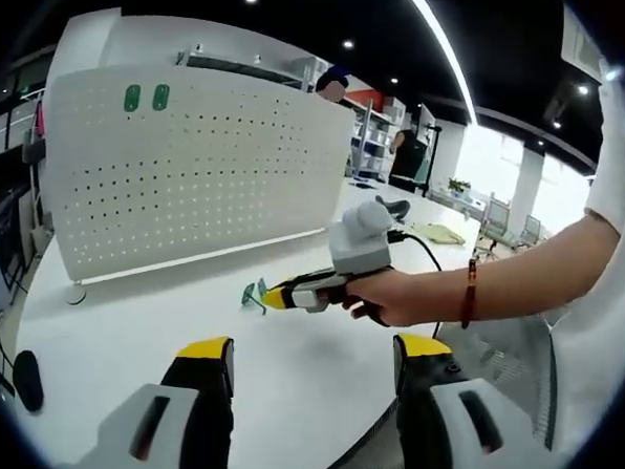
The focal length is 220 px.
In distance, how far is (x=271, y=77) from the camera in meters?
2.286

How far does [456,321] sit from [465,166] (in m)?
5.792

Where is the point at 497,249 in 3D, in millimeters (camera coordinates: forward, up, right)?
(3001, -265, 3386)

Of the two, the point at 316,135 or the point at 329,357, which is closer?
the point at 329,357

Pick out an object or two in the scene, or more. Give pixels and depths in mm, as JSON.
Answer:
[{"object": "green hook", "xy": [254, 296], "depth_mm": 360}]

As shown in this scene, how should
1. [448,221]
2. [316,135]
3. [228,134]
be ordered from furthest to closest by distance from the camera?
[448,221]
[316,135]
[228,134]

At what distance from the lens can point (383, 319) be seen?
0.782 feet

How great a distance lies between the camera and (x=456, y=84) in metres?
2.926

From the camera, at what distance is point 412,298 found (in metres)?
0.200

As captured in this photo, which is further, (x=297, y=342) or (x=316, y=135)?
(x=316, y=135)

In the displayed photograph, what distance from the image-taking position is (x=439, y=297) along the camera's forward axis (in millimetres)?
185

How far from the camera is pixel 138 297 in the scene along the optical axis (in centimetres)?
27.7

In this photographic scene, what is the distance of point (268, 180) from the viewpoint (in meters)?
0.469

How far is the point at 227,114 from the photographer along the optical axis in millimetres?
338

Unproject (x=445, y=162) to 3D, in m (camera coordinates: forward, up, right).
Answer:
(4.640, 1.814, 3.334)

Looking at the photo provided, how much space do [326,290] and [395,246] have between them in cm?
49.7

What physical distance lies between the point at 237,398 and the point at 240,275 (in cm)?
24.7

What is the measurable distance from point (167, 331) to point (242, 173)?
0.318 metres
